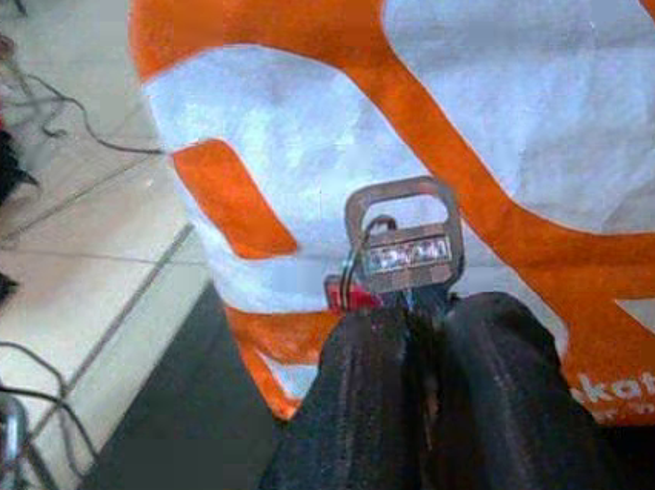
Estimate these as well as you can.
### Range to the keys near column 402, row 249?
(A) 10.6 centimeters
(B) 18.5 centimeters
(A)

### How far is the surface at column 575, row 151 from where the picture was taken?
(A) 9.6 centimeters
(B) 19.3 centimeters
(B)

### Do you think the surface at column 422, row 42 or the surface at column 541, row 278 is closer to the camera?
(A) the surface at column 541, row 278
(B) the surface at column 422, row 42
(B)

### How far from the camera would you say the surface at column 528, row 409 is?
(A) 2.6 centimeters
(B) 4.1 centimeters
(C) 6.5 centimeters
(C)

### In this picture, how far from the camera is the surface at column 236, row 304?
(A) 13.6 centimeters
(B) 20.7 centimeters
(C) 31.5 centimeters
(C)

